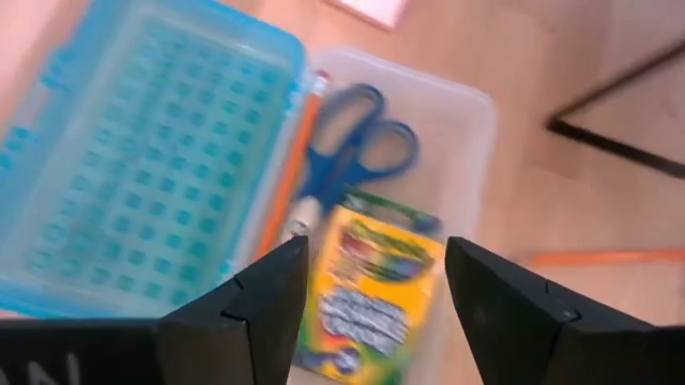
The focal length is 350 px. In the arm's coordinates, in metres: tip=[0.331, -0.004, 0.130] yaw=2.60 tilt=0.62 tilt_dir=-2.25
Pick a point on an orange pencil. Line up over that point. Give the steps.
Orange pencil: pixel (286, 175)
Going straight down, the gripper lands at: (347, 272)
Error right in the image ≈ -0.040 m
Error up in the image ≈ 0.066 m
Image right, in the arm's axes = (cos(yaw), sin(yaw)) = (cos(2.60), sin(2.60)) = (-0.857, 0.516)
Image up, in the arm's axes = (-sin(yaw), cos(yaw)) = (-0.516, -0.857)
Move = error right * image right + error up * image up = -0.040 * (-0.857, 0.516) + 0.066 * (-0.516, -0.857) = (0.000, -0.077) m
New position = tip + move = (0.331, -0.004) + (0.000, -0.077) = (0.331, -0.081) m
Length of the move = sqrt(0.000^2 + (-0.077)^2) = 0.077 m
Lined up already (within 0.02 m)? 0.077 >= 0.02, so no
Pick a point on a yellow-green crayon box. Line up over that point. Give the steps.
Yellow-green crayon box: pixel (368, 294)
Going straight down, the gripper lands at: (347, 272)
Error right in the image ≈ 0.013 m
Error up in the image ≈ -0.013 m
Image right, in the arm's axes = (cos(yaw), sin(yaw)) = (cos(2.60), sin(2.60)) = (-0.857, 0.516)
Image up, in the arm's axes = (-sin(yaw), cos(yaw)) = (-0.516, -0.857)
Move = error right * image right + error up * image up = 0.013 * (-0.857, 0.516) + (-0.013) * (-0.516, -0.857) = (-0.004, 0.018) m
New position = tip + move = (0.331, -0.004) + (-0.004, 0.018) = (0.327, 0.014) m
Length of the move = sqrt((-0.004)^2 + 0.018^2) = 0.018 m
Lined up already (within 0.02 m)? 0.018 < 0.02, so yes
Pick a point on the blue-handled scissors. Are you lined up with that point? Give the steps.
Blue-handled scissors: pixel (359, 144)
Going straight down, the gripper lands at: (347, 272)
Error right in the image ≈ 0.011 m
Error up in the image ≈ 0.092 m
Image right, in the arm's axes = (cos(yaw), sin(yaw)) = (cos(2.60), sin(2.60)) = (-0.857, 0.516)
Image up, in the arm's axes = (-sin(yaw), cos(yaw)) = (-0.516, -0.857)
Move = error right * image right + error up * image up = 0.011 * (-0.857, 0.516) + 0.092 * (-0.516, -0.857) = (-0.057, -0.073) m
New position = tip + move = (0.331, -0.004) + (-0.057, -0.073) = (0.274, -0.077) m
Length of the move = sqrt((-0.057)^2 + (-0.073)^2) = 0.093 m
Lined up (within 0.02 m)? 0.093 >= 0.02, so no
